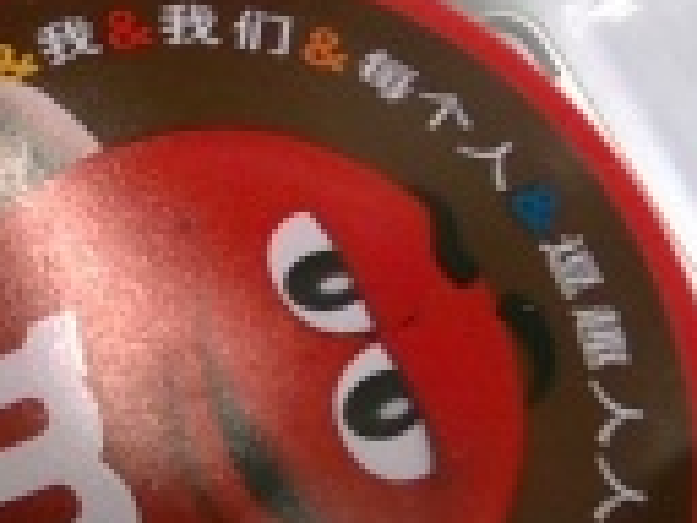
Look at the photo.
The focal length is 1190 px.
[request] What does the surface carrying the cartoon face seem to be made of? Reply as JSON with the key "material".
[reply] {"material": "printed metal or plastic"}
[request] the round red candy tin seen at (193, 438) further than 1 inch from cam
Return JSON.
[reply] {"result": true}
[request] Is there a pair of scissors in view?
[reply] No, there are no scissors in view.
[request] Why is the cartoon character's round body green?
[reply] The cartoon character's round body is actually red, not green.
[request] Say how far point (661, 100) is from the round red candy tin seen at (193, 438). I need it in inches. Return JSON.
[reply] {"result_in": 5.4}
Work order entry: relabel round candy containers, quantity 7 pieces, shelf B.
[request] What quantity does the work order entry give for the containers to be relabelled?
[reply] 7 pieces
